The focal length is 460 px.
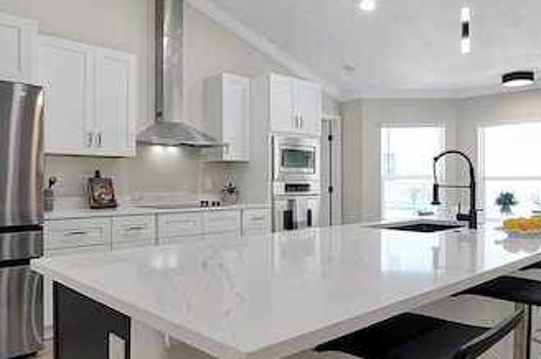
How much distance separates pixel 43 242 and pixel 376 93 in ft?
15.9

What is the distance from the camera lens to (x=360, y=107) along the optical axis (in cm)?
662

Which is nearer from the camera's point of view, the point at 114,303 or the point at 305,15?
the point at 114,303

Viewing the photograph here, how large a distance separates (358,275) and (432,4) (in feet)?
12.6

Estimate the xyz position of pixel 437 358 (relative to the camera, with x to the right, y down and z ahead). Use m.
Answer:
(0.39, 0.42, 1.07)

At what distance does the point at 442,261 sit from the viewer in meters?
1.53

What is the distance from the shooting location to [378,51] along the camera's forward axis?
5377 mm

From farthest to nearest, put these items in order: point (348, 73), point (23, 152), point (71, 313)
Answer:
point (348, 73)
point (23, 152)
point (71, 313)

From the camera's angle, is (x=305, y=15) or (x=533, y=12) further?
(x=305, y=15)

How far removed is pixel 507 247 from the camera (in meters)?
1.89

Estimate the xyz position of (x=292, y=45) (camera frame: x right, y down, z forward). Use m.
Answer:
(0.27, -1.61, 5.59)

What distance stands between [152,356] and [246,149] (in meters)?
4.09

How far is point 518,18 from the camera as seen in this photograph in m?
4.33

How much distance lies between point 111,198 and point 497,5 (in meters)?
3.86

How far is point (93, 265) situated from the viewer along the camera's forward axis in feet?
4.62

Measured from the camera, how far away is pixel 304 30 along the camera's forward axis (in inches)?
206

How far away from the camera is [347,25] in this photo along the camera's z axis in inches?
196

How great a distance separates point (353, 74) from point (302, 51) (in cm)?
82

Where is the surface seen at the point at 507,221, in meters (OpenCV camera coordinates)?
(1.21, 0.22, 2.37)

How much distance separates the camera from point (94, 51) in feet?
12.7

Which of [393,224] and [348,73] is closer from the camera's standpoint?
[393,224]

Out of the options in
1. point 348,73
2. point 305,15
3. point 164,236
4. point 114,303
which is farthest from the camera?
point 348,73

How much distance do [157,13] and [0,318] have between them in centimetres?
308
